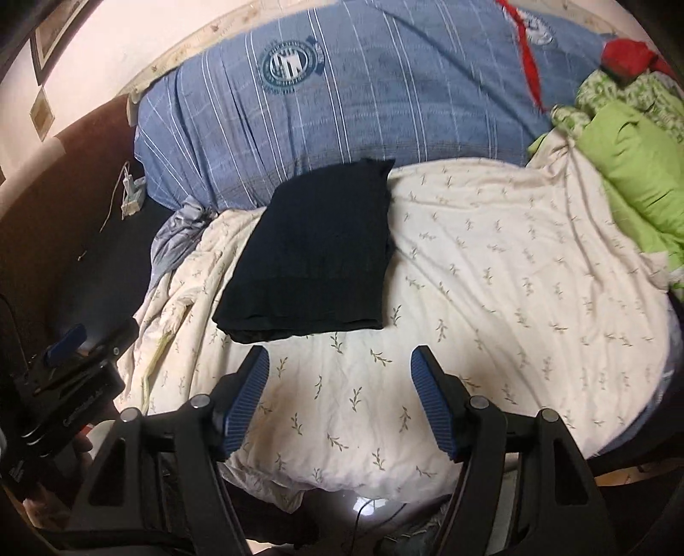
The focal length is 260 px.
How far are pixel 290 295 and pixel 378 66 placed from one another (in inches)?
18.90

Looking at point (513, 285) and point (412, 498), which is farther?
point (513, 285)

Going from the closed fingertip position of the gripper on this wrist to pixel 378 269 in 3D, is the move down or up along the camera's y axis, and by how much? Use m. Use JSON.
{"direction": "up", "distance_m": 0.050}

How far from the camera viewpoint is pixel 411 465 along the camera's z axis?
0.680 ft

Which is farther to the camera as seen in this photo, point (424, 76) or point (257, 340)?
point (424, 76)

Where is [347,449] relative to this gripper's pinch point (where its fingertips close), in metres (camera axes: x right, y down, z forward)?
(0.008, 0.137, 0.102)

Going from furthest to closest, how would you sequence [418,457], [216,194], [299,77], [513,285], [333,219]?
[216,194], [299,77], [333,219], [513,285], [418,457]

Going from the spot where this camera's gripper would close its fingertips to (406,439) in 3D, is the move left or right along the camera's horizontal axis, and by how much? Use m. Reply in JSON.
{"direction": "right", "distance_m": 0.066}

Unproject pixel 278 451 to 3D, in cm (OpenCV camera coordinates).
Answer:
(-6.8, 19.2, 24.5)

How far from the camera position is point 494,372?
0.226 m

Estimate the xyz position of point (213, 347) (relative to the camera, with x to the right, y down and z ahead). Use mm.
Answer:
(-181, 95, 338)

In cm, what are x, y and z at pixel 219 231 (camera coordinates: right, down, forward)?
(-27.7, -11.8, 56.0)

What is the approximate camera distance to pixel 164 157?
53.5cm

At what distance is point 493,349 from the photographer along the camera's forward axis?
0.785 ft

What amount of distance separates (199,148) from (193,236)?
8.78 inches

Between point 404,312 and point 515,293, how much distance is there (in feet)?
0.476

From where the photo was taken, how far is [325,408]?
0.849ft

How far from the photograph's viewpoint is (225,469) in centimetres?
28.1

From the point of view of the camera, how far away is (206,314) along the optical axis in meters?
0.375

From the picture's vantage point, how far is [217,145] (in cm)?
51.5

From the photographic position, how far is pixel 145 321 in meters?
0.394

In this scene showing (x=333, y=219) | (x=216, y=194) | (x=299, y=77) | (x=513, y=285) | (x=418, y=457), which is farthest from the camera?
(x=216, y=194)

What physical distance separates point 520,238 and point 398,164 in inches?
11.41

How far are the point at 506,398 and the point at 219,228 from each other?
628 millimetres

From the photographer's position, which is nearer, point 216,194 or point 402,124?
point 402,124

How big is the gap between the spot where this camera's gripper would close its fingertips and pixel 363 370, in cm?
15.7

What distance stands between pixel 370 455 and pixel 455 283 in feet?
0.726
